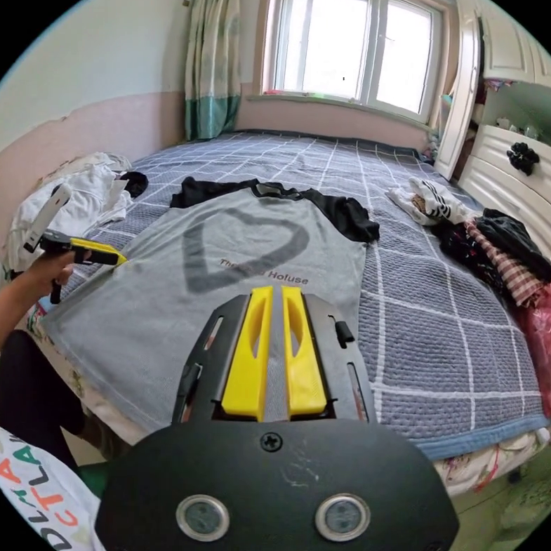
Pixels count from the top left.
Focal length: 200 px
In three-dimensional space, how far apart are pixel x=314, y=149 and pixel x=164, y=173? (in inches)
roughly 40.6 in
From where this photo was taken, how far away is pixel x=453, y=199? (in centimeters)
It's 52.0 cm away.
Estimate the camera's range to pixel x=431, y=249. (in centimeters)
Roughly 46.8 cm.
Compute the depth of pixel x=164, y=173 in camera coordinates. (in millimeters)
Around 852 mm.
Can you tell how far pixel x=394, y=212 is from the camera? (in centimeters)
It's about 60.4 cm away.
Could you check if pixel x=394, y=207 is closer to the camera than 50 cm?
No.
